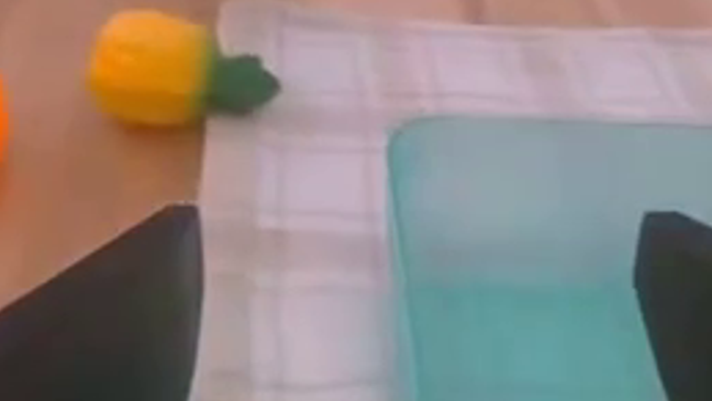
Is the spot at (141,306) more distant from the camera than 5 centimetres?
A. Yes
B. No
A
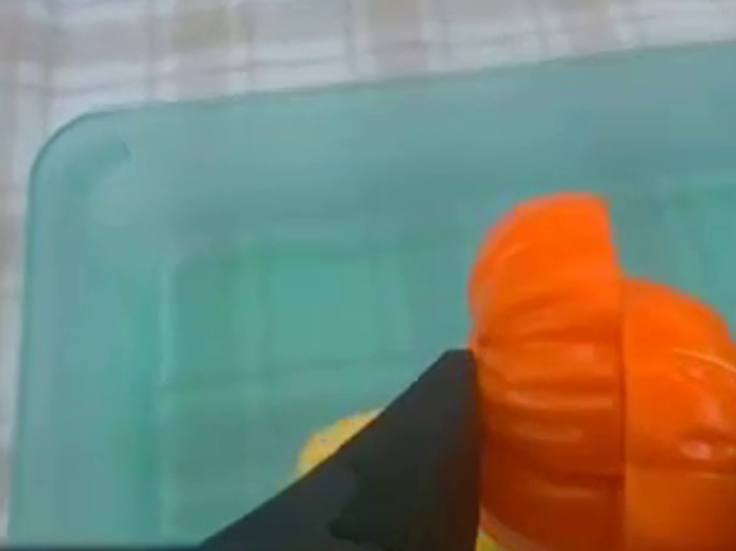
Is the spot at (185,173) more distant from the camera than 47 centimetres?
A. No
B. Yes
A
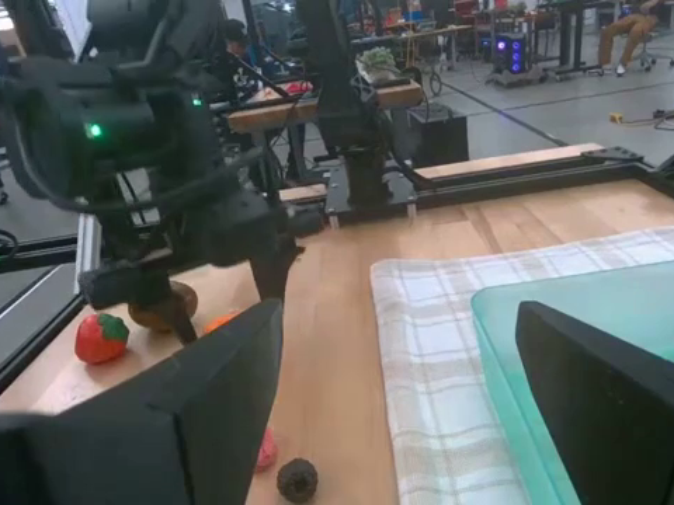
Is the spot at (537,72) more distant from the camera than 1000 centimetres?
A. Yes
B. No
B
